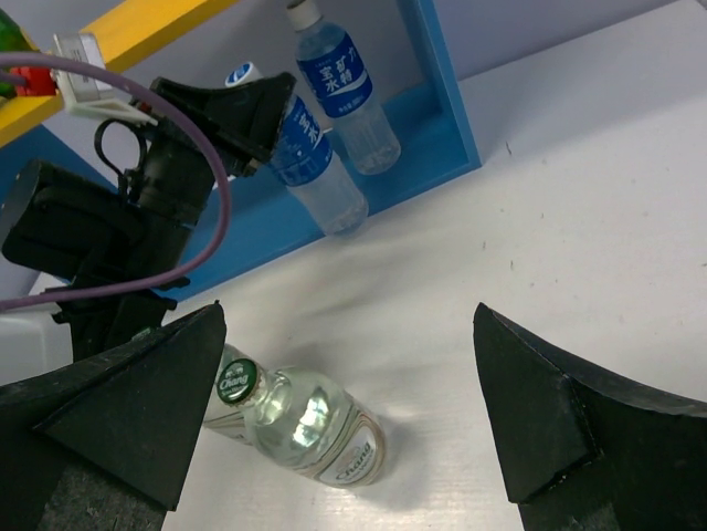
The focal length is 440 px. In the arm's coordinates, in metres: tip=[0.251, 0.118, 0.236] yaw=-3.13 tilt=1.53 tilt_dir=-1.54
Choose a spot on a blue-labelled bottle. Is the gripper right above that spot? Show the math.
Blue-labelled bottle: at (329, 61)
Going straight down, the gripper lands at: (494, 466)
Offset right in the image ≈ -0.066 m
Offset up in the image ≈ 0.348 m
Image right, in the arm's axes = (cos(yaw), sin(yaw)) = (cos(-3.13), sin(-3.13)) = (-1.000, -0.012)
Image up, in the arm's axes = (-sin(yaw), cos(yaw)) = (0.012, -1.000)
Move = offset right × image right + offset up × image up = -0.066 × (-1.000, -0.012) + 0.348 × (0.012, -1.000) = (0.070, -0.347) m
Goal = tip + move = (0.251, 0.118) + (0.070, -0.347) = (0.321, -0.229) m
Distance to move = √(0.070² + (-0.347)²) = 0.354 m
Lined up (within 0.02 m)? 0.354 ≥ 0.02, so no
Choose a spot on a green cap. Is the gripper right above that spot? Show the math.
Green cap: at (239, 378)
Going straight down, the gripper lands at: (494, 466)
Offset right in the image ≈ -0.103 m
Offset up in the image ≈ 0.021 m
Image right, in the arm's axes = (cos(yaw), sin(yaw)) = (cos(-3.13), sin(-3.13)) = (-1.000, -0.012)
Image up, in the arm's axes = (-sin(yaw), cos(yaw)) = (0.012, -1.000)
Move = offset right × image right + offset up × image up = -0.103 × (-1.000, -0.012) + 0.021 × (0.012, -1.000) = (0.103, -0.020) m
Goal = tip + move = (0.251, 0.118) + (0.103, -0.020) = (0.354, 0.098) m
Distance to move = √(0.103² + (-0.020)²) = 0.105 m
Lined up (within 0.02 m)? 0.105 ≥ 0.02, so no
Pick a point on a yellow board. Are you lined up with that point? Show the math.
Yellow board: at (138, 28)
Going straight down, the gripper lands at: (494, 466)
Offset right in the image ≈ -0.194 m
Offset up in the image ≈ 0.319 m
Image right, in the arm's axes = (cos(yaw), sin(yaw)) = (cos(-3.13), sin(-3.13)) = (-1.000, -0.012)
Image up, in the arm's axes = (-sin(yaw), cos(yaw)) = (0.012, -1.000)
Move = offset right × image right + offset up × image up = -0.194 × (-1.000, -0.012) + 0.319 × (0.012, -1.000) = (0.198, -0.317) m
Goal = tip + move = (0.251, 0.118) + (0.198, -0.317) = (0.449, -0.199) m
Distance to move = √(0.198² + (-0.317)²) = 0.374 m
Lined up (within 0.02 m)? 0.374 ≥ 0.02, so no
